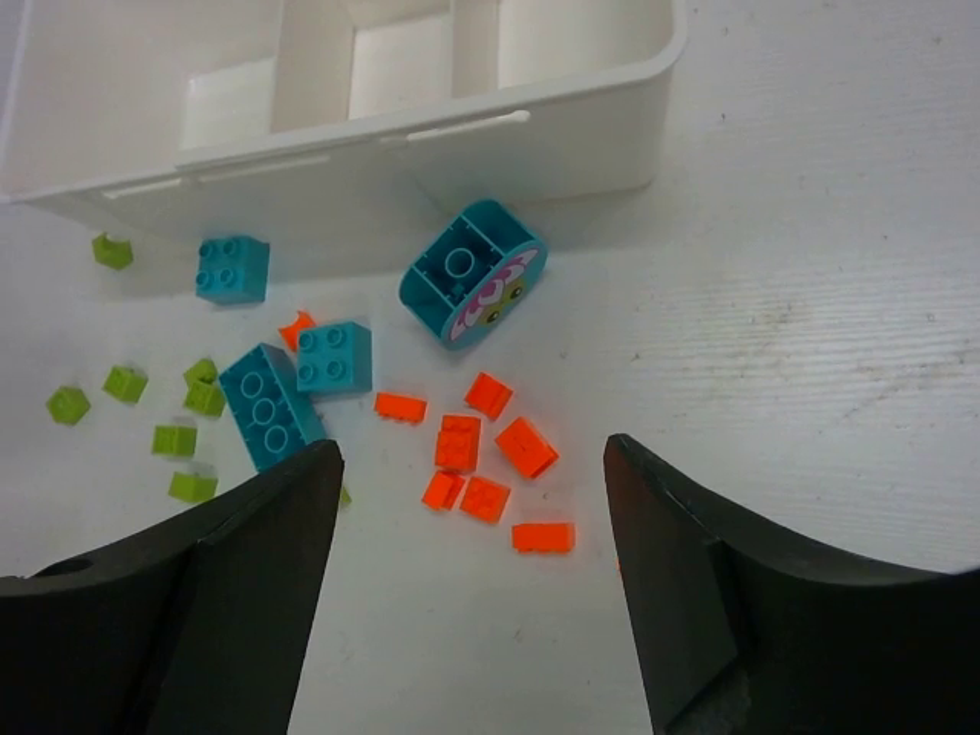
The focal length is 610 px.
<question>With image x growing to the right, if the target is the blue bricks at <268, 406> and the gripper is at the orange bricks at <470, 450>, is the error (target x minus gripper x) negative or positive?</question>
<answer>negative</answer>
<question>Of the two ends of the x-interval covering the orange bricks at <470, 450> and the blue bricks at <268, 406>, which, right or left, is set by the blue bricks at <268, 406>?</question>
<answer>left</answer>
